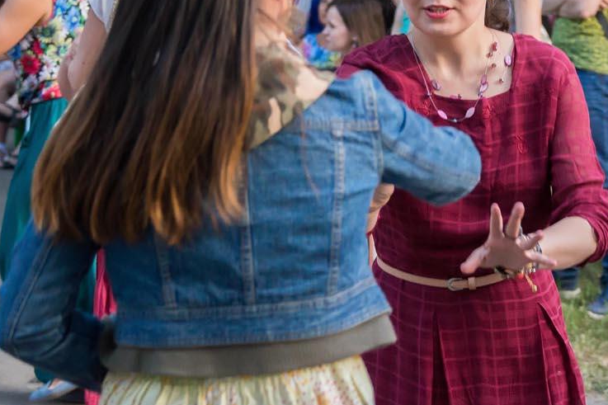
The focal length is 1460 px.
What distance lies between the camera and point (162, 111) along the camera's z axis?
2.05 metres

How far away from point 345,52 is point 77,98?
5293 millimetres

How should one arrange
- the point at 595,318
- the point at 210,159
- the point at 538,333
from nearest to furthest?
the point at 210,159, the point at 538,333, the point at 595,318

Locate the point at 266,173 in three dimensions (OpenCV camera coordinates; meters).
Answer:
(-0.05, -0.04, 2.09)

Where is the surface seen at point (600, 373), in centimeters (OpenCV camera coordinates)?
(125, 72, 605)

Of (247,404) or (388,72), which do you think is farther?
(388,72)

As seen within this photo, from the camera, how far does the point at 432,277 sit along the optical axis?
3147 mm

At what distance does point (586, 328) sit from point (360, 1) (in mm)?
2031

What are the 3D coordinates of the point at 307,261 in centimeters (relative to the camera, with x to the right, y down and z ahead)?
(0, 8, 212)

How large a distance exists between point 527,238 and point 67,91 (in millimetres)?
2662

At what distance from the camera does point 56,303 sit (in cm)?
217

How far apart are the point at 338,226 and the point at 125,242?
1.01ft

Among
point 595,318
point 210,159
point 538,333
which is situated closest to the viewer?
point 210,159

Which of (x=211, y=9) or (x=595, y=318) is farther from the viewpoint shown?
(x=595, y=318)

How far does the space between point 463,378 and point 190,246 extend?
1.18 m

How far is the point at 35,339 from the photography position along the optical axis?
2.17 meters

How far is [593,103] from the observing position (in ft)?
23.7

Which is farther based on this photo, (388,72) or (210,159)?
(388,72)

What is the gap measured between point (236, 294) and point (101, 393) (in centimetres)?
31

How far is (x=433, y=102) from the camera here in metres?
3.17

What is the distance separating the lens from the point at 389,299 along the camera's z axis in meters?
3.22

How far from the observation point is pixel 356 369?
7.27 ft

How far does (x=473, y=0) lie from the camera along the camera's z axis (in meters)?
3.15
